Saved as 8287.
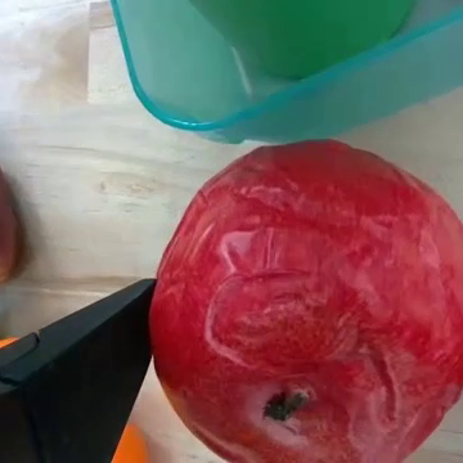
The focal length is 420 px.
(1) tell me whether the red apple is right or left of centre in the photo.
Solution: right
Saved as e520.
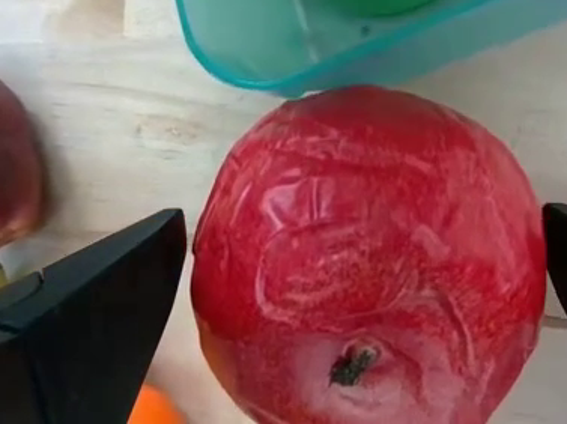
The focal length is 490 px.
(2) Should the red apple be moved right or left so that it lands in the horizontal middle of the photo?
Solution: left
